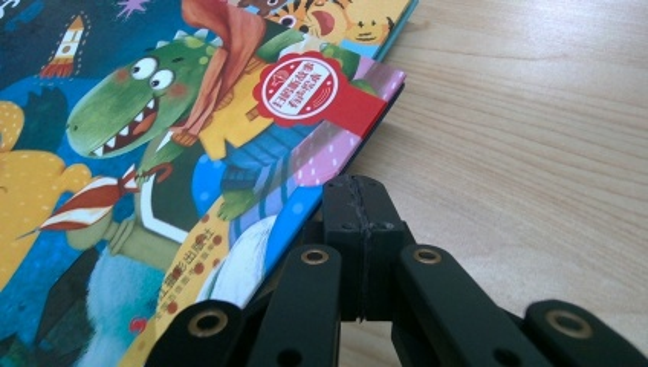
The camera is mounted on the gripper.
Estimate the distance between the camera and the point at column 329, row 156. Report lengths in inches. Close to 4.6 inches.
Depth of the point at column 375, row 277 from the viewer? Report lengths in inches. It's 3.0 inches away.
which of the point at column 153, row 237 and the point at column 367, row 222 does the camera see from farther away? The point at column 153, row 237, I'd say.
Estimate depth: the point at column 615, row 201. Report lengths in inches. Somewhere near 4.9 inches.
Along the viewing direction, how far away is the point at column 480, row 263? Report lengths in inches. The depth is 4.8 inches.
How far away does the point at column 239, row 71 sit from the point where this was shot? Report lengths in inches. I'd estimate 5.5 inches.
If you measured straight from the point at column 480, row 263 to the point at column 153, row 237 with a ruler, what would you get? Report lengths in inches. It comes to 4.6 inches.
